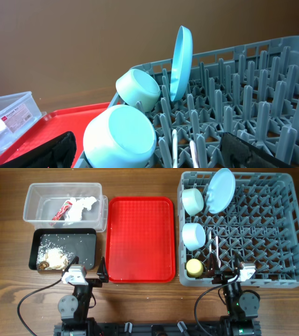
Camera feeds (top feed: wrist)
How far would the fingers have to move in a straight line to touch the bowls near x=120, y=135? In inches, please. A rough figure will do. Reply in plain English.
5 inches in a straight line.
